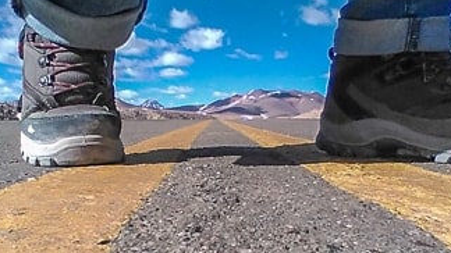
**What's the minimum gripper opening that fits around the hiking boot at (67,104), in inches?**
4.5 inches

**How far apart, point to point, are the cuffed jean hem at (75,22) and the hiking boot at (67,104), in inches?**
3.7 inches

